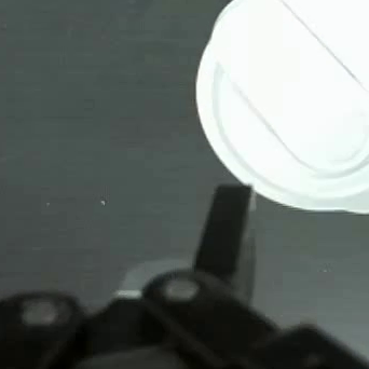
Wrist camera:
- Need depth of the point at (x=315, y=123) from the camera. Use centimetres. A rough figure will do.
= 27
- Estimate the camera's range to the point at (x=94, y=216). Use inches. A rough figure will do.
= 25
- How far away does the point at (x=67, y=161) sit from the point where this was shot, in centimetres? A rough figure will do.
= 61
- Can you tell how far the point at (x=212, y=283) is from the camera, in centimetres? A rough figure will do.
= 12
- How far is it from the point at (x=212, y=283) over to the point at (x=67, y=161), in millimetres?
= 497
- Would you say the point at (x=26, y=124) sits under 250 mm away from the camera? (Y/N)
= N.
